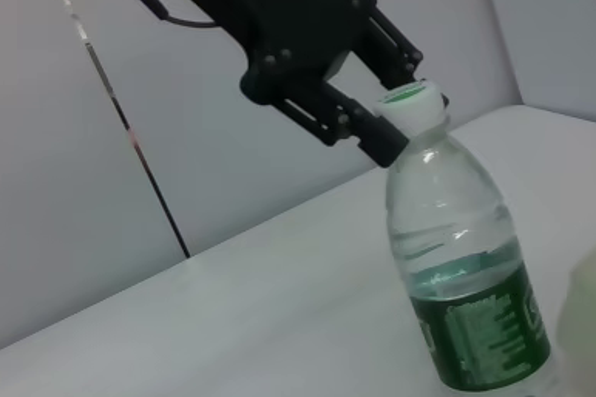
Right or left: which direction should I push the cap at (413, 107) to widen its gap from the photo's centre line? Return JSON.
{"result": "right"}
With a single light equally far from each, which of the bottle at (450, 224) or the cap at (413, 107) would shade a bigger patch of the surface behind it? Return JSON.
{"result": "the bottle"}
Which side of centre, left or right, is the only one the bottle at (450, 224) is absent from? Return JSON.
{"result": "left"}
If you need the shorter item, which of the bottle at (450, 224) or the cap at (413, 107) should you not choose? Return JSON.
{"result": "the bottle"}
